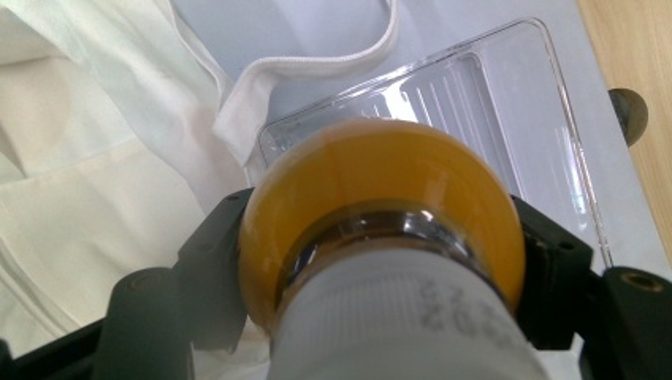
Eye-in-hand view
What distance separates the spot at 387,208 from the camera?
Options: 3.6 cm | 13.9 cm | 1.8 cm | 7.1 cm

7.1 cm

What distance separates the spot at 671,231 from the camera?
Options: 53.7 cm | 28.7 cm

28.7 cm

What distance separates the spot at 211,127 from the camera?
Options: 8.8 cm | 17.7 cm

17.7 cm

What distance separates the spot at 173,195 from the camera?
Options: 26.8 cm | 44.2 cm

26.8 cm

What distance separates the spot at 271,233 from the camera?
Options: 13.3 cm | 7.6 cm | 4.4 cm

7.6 cm

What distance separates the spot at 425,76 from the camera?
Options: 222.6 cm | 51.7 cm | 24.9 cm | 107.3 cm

24.9 cm

